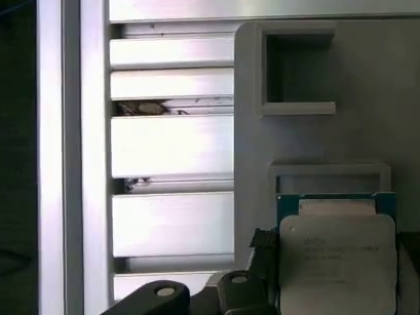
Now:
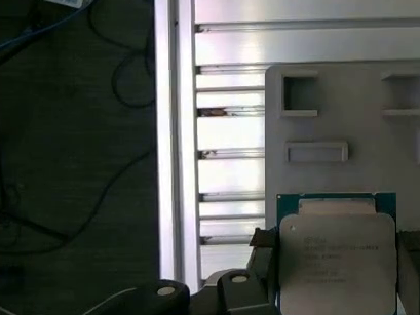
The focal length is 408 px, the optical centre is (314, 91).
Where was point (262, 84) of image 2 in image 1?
[230, 58]
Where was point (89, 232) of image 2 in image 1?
hidden
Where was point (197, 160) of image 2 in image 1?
[111, 196]
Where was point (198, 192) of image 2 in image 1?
[113, 255]
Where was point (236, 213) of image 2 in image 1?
hidden
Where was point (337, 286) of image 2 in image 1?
moved
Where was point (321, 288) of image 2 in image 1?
moved
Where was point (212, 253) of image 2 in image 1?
out of view
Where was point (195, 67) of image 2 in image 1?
[110, 26]
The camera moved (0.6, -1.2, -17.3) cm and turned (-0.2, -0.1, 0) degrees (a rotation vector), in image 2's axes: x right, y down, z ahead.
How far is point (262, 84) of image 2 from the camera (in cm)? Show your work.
In image 1: (230, 58)
Lens distortion: small
Corrected for the turn = (230, 58) rotated by (0.2, 0.1, 0) degrees = (231, 57)
Disparity in x = 231 − 262 = -31 px
Pixels from centre = 231 − 314 = -83 px
Depth = (focal length × move right − pixels from centre × move ahead) ÷ disparity = (408 × 0.6 − (-83) × (-17.3)) ÷ (-31) = (244.8 − 1435.9) ÷ (-31) = -1191.1 ÷ (-31) = 38.4 cm
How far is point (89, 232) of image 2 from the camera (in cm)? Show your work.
In image 1: hidden, so can't triangulate
Depth by eye ≈ 118.4 cm
